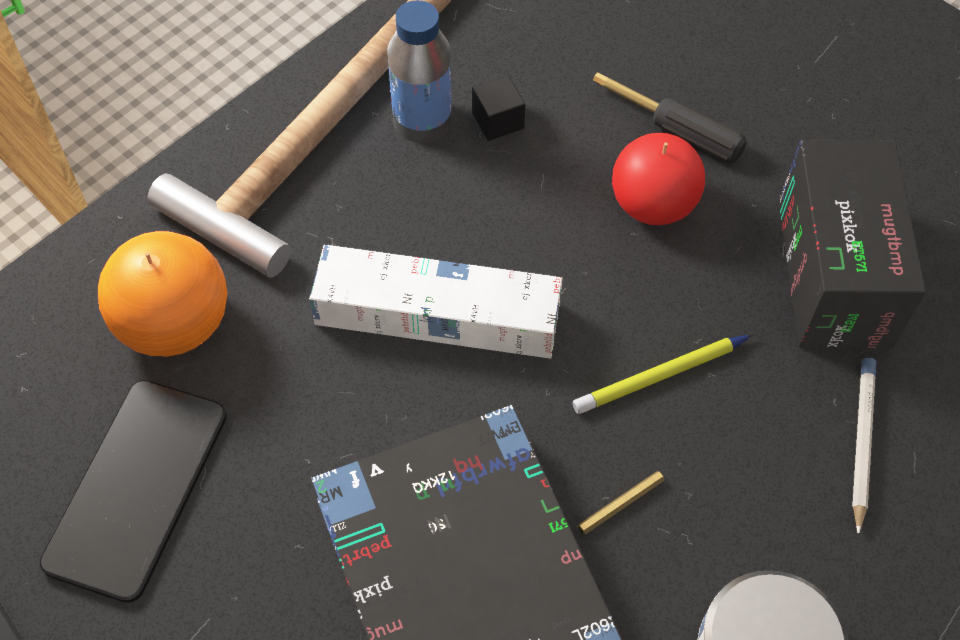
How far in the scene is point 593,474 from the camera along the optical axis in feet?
2.744

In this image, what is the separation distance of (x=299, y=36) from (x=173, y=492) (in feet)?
5.120

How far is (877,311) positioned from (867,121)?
21.0 cm

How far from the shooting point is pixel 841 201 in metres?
0.856

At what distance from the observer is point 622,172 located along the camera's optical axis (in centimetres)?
90.3

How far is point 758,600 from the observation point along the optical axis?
758mm

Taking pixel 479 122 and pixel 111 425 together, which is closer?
pixel 111 425

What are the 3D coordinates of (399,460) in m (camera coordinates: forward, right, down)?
(0.803, -0.051, 0.088)

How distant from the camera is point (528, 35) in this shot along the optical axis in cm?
102.9

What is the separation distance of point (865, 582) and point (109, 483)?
1.587 feet

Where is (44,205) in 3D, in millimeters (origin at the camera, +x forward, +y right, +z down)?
(2055, -700, -184)

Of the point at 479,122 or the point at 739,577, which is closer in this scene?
the point at 739,577

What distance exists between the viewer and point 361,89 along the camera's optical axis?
97.8cm

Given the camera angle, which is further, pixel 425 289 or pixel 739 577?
pixel 425 289

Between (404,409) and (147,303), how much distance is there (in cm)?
18.2

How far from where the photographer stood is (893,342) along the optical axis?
2.879 ft

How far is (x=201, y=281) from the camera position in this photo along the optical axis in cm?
83.3

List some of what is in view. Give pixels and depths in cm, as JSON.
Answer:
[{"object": "bottle", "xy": [420, 74], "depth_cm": 90.7}, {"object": "phone", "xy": [134, 491], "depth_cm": 82.0}]
